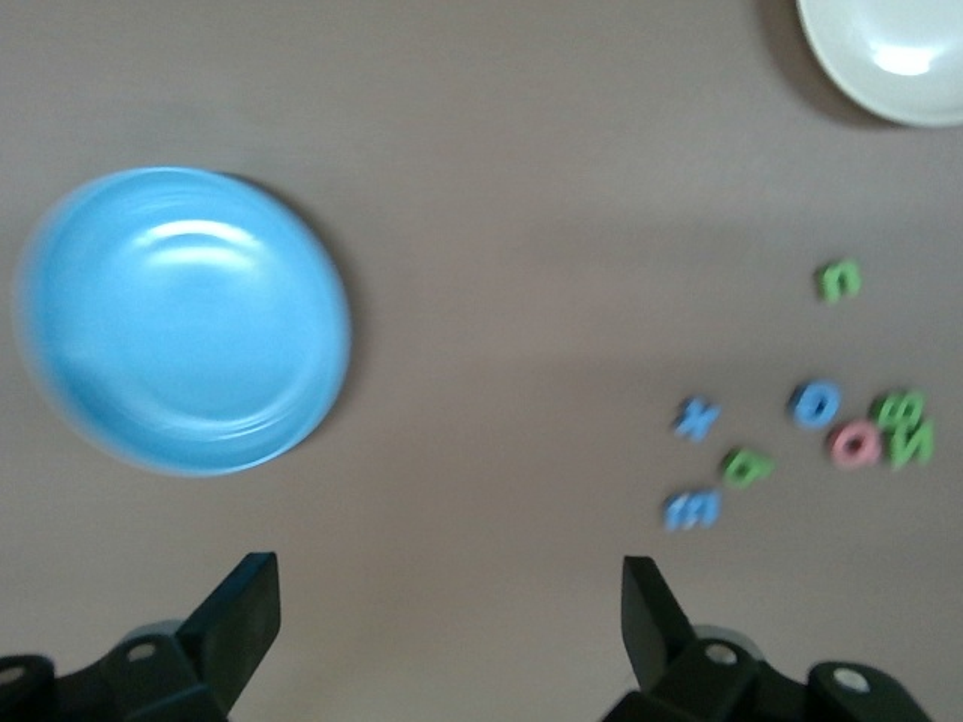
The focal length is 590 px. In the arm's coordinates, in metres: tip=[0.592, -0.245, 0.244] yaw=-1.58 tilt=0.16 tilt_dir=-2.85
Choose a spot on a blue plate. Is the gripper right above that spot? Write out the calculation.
Blue plate: pixel (185, 327)
Spot straight below the gripper: (453, 370)
Offset right in the picture ~ -0.177 m
Offset up in the picture ~ 0.037 m
Picture right, in the arm's axes = (cos(yaw), sin(yaw)) = (cos(-1.58), sin(-1.58)) = (-0.009, -1.000)
Picture up, in the arm's axes = (-sin(yaw), cos(yaw)) = (1.000, -0.009)
Move = offset right * picture right + offset up * picture up = -0.177 * (-0.009, -1.000) + 0.037 * (1.000, -0.009) = (0.039, 0.177) m
Goal = tip + move = (0.592, -0.245) + (0.039, 0.177) = (0.631, -0.068) m
Distance to move = sqrt(0.039**2 + 0.177**2) = 0.181 m
Lined up (within 0.02 m)? 0.181 >= 0.02, so no
